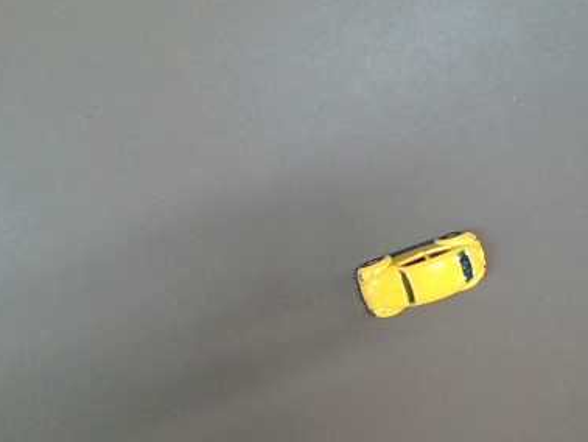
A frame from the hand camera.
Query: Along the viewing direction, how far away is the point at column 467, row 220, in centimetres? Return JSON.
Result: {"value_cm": 50}
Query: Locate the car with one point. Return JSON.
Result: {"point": [419, 276]}
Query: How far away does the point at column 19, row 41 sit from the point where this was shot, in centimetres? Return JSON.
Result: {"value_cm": 50}
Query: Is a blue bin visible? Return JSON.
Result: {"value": false}
